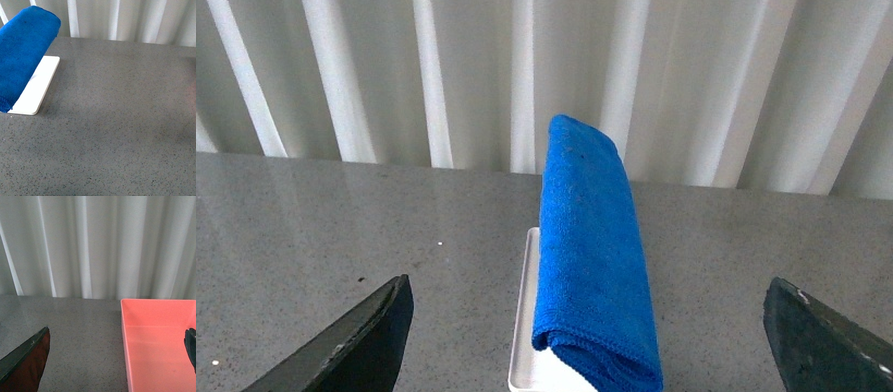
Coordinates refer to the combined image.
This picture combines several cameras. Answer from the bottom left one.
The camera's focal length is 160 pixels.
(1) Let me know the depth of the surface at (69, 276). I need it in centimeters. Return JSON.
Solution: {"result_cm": 71.4}
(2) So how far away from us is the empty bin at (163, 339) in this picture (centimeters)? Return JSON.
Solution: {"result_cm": 49.2}
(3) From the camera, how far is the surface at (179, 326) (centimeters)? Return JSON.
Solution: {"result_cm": 53.9}
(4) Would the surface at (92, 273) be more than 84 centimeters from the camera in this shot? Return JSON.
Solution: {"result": false}
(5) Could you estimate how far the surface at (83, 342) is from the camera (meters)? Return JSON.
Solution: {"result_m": 0.491}
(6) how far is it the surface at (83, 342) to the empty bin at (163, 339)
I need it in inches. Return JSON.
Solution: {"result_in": 9.7}
